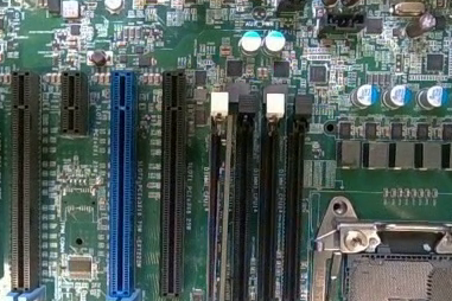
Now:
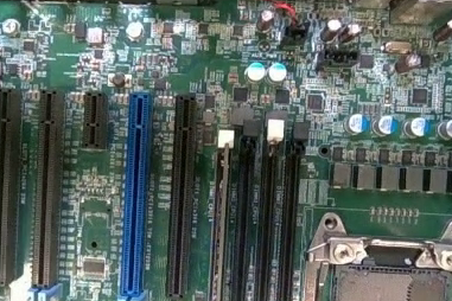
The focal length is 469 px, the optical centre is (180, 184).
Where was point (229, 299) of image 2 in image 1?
[230, 296]
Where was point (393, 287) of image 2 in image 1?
[411, 276]
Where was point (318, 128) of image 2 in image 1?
[323, 103]
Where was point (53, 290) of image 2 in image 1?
[36, 294]
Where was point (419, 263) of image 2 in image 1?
[439, 249]
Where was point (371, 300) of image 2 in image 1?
[388, 291]
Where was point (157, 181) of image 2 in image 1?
[145, 169]
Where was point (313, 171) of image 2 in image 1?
[319, 150]
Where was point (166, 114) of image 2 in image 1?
[153, 94]
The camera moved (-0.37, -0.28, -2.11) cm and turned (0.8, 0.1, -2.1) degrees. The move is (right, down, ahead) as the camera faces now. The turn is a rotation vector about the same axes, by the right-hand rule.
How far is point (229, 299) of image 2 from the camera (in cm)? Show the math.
Match in image 1: (230, 296)
Lens distortion: small
Corrected for the turn = (230, 296) rotated by (-0.8, -0.1, 2.1) degrees = (225, 305)
Disparity in y = 305 - 299 = 6 px, too small to triangulate
Depth ≈ 21.2 cm
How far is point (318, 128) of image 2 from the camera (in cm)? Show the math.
Match in image 1: (323, 103)
Lens distortion: small
Corrected for the turn = (323, 103) rotated by (-0.8, -0.1, 2.1) degrees = (325, 115)
Disparity in y = 115 - 128 = -13 px
Pixels from centre = 115 - 184 = -69 px
Depth = (focal length · move down - pixels from centre · move ahead) / disparity = (469 · (-0.28) - (-69) · (-2.11)) / (-13) = (-131.32 - 145.59) / (-13) = -276.91 / (-13) = 21.3 cm
